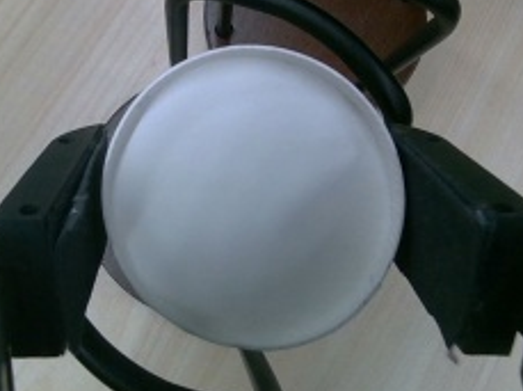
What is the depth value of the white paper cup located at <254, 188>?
3.3 in

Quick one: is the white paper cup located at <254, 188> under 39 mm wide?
No

